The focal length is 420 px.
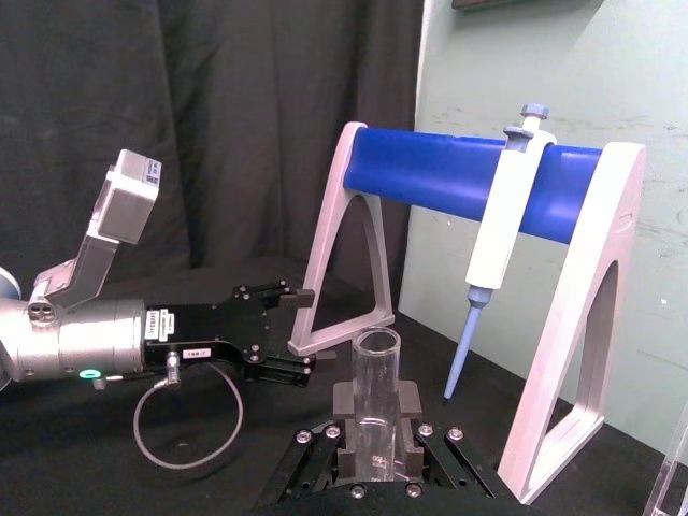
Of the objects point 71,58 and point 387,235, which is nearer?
point 71,58

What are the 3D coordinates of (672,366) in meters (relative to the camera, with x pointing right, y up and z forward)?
(0.504, -0.163, 0.641)

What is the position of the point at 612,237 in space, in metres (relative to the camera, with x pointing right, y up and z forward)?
(0.184, 0.015, 0.286)

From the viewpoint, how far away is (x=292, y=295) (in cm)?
40.6

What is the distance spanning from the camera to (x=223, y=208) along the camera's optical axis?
80.0 cm

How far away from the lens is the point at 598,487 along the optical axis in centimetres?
35.7

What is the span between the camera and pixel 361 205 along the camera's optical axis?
528 mm

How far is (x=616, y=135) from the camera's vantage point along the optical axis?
0.636 m

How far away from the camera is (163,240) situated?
751 millimetres

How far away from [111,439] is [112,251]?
0.222 metres

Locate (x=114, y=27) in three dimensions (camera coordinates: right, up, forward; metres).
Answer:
(-0.323, 0.328, 0.592)

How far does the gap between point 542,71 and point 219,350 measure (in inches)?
26.90

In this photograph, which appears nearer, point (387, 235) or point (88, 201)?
point (88, 201)

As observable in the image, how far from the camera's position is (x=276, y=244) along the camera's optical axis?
88.6cm

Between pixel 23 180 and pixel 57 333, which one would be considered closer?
pixel 57 333

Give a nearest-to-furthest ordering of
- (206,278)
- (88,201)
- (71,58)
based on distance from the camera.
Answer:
(71,58) < (88,201) < (206,278)

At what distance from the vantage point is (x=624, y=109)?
0.621 m

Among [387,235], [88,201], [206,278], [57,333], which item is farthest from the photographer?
[387,235]

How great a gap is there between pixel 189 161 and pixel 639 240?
741 mm

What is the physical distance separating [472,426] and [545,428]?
0.392 ft

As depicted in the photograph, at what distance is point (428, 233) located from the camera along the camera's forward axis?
38.50 inches

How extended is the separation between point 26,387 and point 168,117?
0.438 m

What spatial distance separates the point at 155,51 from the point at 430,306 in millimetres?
762
